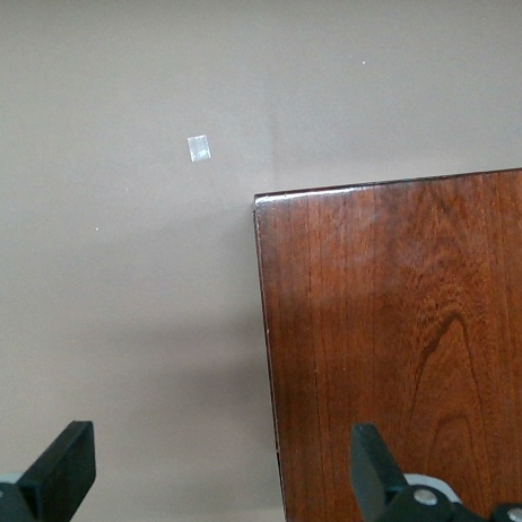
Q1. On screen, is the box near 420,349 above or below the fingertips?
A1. above

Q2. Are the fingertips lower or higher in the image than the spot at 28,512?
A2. higher

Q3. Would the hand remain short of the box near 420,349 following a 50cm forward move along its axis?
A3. no

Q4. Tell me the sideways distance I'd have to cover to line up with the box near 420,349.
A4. right 160mm

